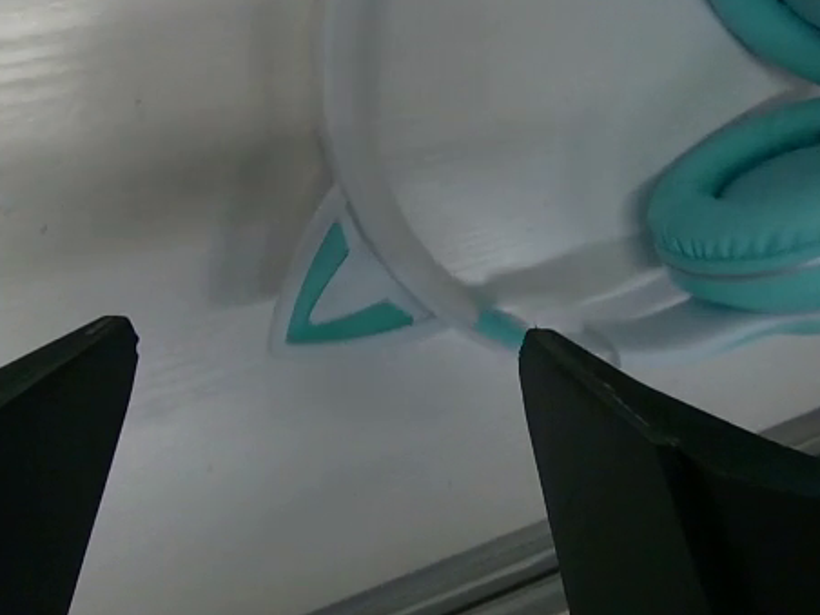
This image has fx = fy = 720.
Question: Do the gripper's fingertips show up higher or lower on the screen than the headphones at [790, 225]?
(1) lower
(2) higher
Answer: 1

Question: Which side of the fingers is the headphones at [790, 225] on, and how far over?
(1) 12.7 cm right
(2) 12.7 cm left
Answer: 1

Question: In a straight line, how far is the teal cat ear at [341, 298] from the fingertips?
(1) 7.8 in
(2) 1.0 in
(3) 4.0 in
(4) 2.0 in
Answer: 4

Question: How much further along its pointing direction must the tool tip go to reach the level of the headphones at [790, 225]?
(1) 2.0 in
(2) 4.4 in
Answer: 1

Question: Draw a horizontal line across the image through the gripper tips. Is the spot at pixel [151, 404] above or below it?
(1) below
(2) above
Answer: 1

